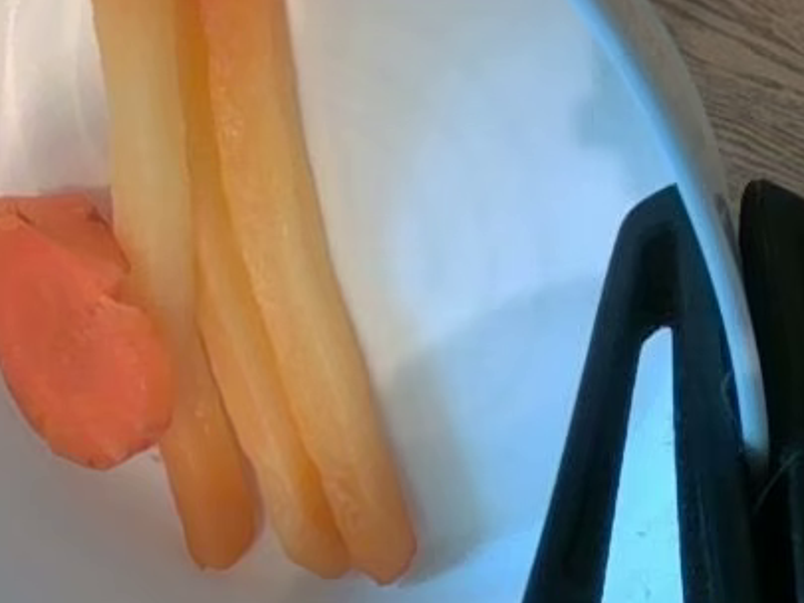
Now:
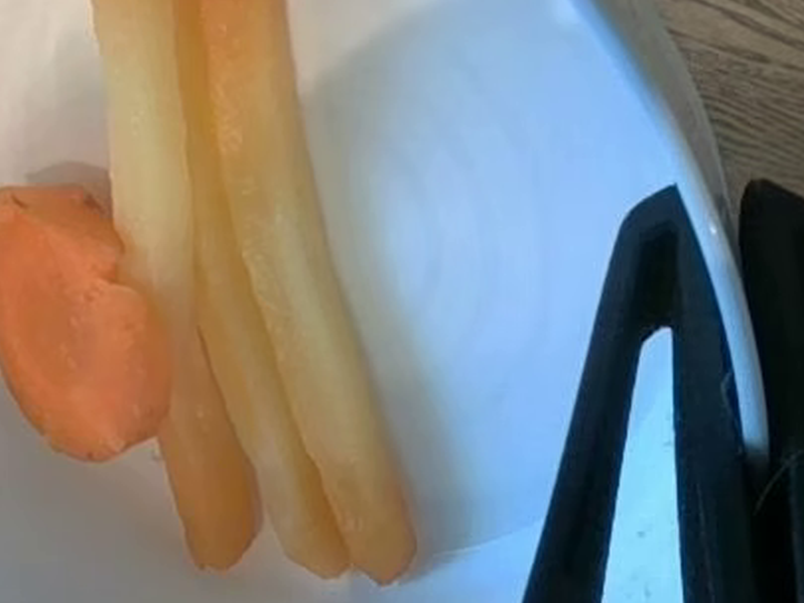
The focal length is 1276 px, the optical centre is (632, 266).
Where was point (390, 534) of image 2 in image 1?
moved
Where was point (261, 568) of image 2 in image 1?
moved
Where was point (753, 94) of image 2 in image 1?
[768, 118]
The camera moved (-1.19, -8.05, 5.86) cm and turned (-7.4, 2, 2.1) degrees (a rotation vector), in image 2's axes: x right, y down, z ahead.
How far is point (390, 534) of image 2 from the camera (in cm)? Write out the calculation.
Match in image 1: it moved, so can't triangulate
Depth: about 14.8 cm
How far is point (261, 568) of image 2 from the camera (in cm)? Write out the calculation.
Match in image 1: it moved, so can't triangulate
Depth: about 15.5 cm
